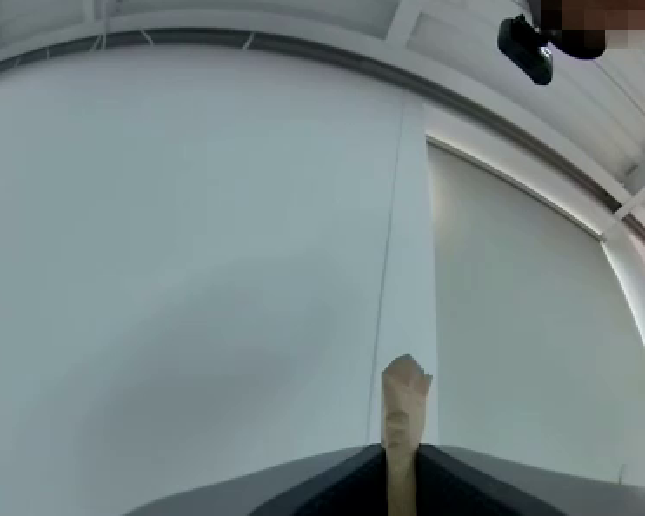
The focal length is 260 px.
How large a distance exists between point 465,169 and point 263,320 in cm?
137.5

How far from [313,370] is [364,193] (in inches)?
16.44

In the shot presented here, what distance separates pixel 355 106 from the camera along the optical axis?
1.001 meters

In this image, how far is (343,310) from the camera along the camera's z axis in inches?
15.01

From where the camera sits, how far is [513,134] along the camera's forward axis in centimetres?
136.1

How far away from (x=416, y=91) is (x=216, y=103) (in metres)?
1.125

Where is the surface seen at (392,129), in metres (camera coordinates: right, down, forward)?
(0.227, -0.474, 0.918)

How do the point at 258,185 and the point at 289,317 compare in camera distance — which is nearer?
the point at 289,317

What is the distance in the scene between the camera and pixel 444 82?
127.0cm

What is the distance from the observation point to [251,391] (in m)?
0.290

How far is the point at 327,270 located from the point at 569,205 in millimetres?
1896

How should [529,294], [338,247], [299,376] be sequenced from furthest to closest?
[529,294] > [338,247] > [299,376]

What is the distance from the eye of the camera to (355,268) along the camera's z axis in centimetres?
44.2

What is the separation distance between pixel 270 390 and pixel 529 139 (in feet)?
6.427

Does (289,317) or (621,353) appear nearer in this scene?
(289,317)

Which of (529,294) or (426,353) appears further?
(529,294)

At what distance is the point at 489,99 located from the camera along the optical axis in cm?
123.8

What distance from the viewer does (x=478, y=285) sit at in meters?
0.738

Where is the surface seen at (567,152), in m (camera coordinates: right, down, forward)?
(1.481, -0.798, 1.216)

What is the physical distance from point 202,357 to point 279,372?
0.098m

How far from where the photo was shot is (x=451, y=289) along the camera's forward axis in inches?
27.77

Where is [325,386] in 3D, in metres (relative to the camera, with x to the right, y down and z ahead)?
(-0.002, 0.156, 0.301)

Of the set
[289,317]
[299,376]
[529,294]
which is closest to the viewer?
[299,376]
